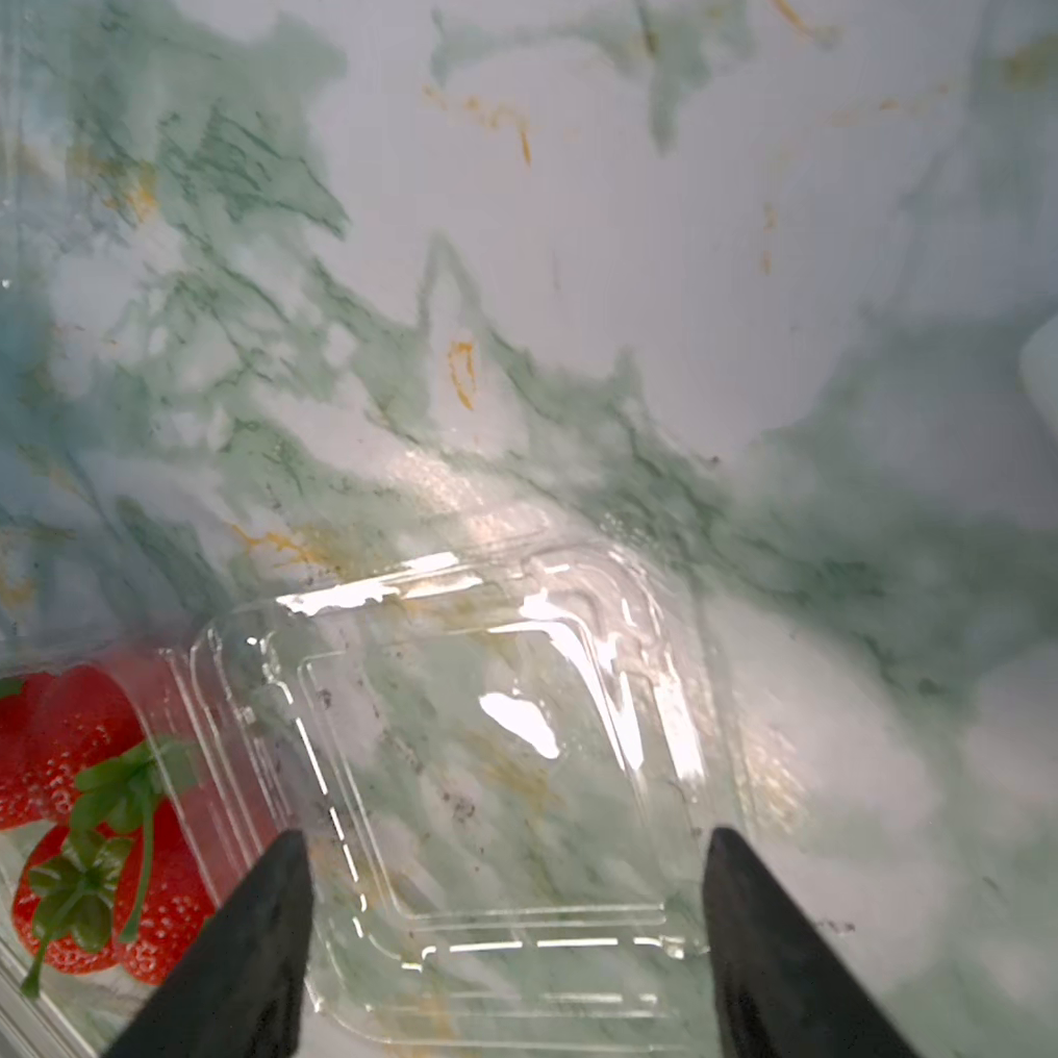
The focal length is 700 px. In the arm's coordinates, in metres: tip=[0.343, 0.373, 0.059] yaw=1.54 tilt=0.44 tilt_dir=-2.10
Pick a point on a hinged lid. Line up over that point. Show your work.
Hinged lid: pixel (487, 780)
Spot straight below the gripper: (579, 694)
Gap right in the picture ≈ -0.019 m
Gap up in the picture ≈ -0.025 m
Picture right, in the arm's axes = (cos(yaw), sin(yaw)) = (cos(1.54), sin(1.54)) = (0.031, 1.000)
Picture up, in the arm's axes = (-sin(yaw), cos(yaw)) = (-1.000, 0.031)
Move = gap right × picture right + gap up × picture up = -0.019 × (0.031, 1.000) + (-0.025) × (-1.000, 0.031) = (0.024, -0.020) m
Target = tip + move = (0.343, 0.373) + (0.024, -0.020) = (0.367, 0.353) m
Length of the move = √(0.024² + (-0.020)²) = 0.031 m
Lined up to begin with (within 0.02 m)? 0.031 ≥ 0.02, so no
